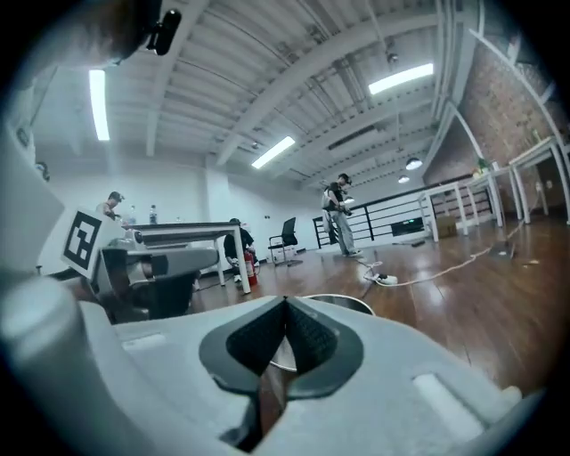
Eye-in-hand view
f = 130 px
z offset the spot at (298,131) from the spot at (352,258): 0.9 m
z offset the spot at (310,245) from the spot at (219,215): 2.8 m
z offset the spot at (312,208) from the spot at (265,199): 2.0 m
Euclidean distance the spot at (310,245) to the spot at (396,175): 5.0 m
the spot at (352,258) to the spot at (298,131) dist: 3.1 m
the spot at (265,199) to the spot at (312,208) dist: 2.7 m
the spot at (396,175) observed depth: 4.7 m
